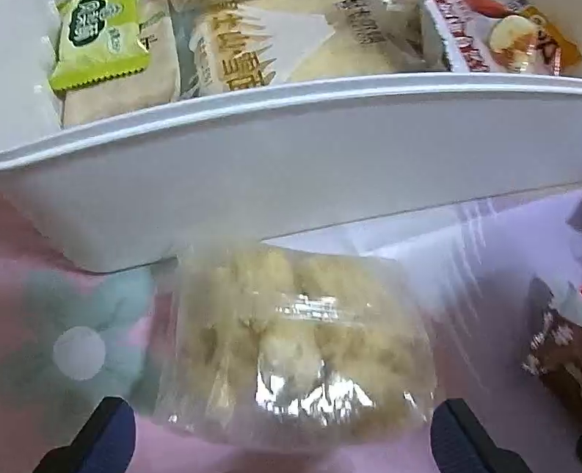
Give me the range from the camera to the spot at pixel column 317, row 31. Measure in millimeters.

around 193 mm

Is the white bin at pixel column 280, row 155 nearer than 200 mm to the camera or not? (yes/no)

yes

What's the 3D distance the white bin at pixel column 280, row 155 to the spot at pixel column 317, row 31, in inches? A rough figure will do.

around 4 in

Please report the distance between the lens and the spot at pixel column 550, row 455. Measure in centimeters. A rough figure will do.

around 15 cm

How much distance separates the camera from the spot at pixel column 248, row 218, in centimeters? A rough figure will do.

around 15 cm

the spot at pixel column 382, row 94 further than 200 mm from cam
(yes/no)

no

